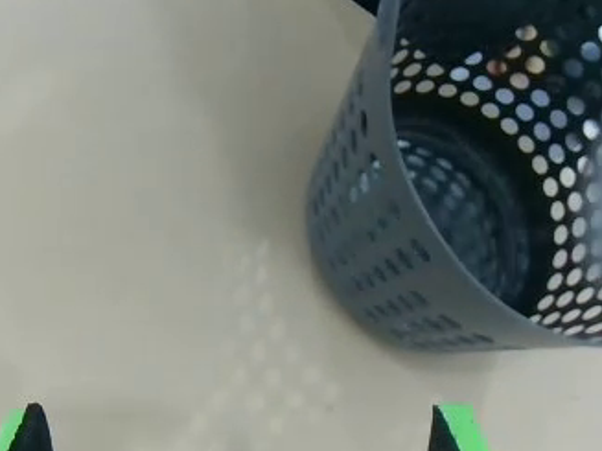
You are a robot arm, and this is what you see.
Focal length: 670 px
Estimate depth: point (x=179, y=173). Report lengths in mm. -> Close to 473 mm.
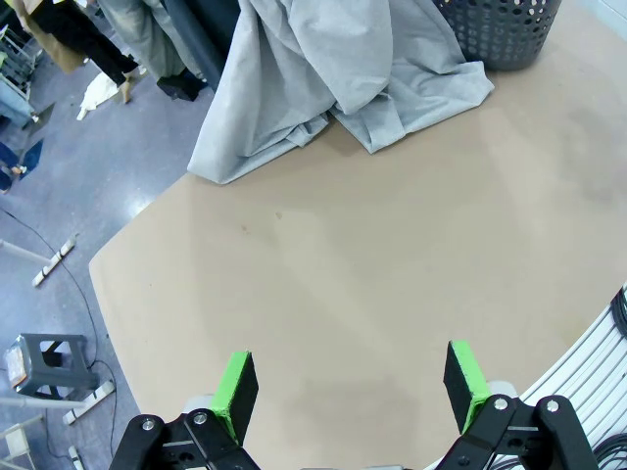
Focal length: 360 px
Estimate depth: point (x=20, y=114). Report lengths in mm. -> Close to 2333 mm.
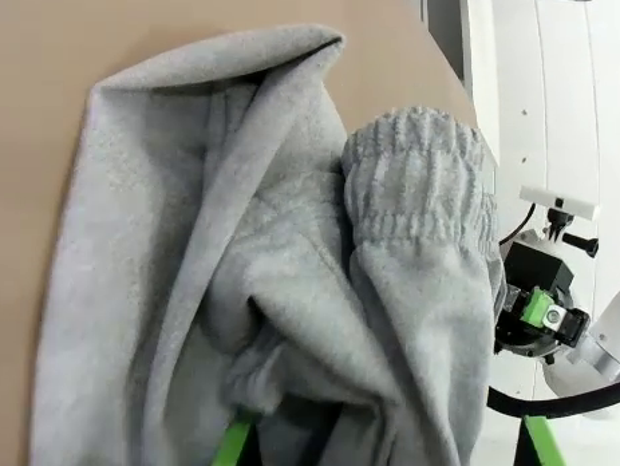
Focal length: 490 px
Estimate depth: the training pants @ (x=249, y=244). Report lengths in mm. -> Close to 118 mm.
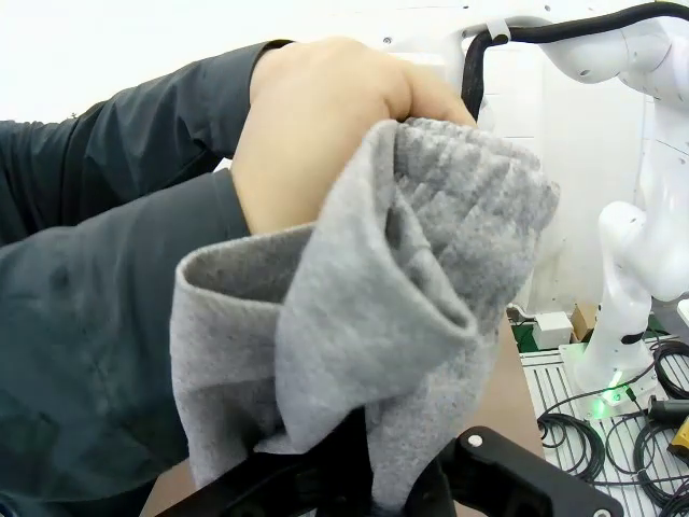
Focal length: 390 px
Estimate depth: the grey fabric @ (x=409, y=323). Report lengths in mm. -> Close to 59 mm.
